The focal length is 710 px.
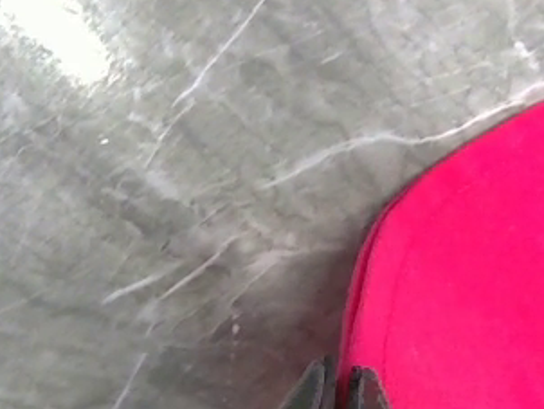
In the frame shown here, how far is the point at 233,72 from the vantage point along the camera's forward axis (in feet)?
0.683

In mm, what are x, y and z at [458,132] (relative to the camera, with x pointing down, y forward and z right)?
(-24, 235, 63)

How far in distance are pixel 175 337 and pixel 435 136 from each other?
0.105m

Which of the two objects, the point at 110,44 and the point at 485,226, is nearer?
the point at 110,44

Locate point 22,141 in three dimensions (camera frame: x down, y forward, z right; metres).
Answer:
(-0.015, 0.193, -0.062)

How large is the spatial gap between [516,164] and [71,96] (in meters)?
0.143

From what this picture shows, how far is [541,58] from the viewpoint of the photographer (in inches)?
9.53

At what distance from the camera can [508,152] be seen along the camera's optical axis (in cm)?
23.8

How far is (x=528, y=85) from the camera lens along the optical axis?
242 mm

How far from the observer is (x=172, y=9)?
201mm

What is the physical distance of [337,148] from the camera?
22.1 centimetres

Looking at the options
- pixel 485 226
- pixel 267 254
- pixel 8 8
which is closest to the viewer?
pixel 8 8

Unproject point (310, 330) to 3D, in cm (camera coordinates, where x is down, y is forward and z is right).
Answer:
(4.1, 22.6, 1.3)

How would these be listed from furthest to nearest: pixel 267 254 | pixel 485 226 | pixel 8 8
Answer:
1. pixel 485 226
2. pixel 267 254
3. pixel 8 8

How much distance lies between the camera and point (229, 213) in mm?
213

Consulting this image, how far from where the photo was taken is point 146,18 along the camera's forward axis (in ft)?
0.653

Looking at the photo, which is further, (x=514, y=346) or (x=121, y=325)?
(x=514, y=346)

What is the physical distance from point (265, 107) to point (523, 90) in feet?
0.307

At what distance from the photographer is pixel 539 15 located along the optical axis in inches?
9.43

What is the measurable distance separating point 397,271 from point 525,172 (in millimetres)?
59

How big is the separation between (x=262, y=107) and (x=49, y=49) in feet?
0.187

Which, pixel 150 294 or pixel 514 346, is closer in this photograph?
pixel 150 294
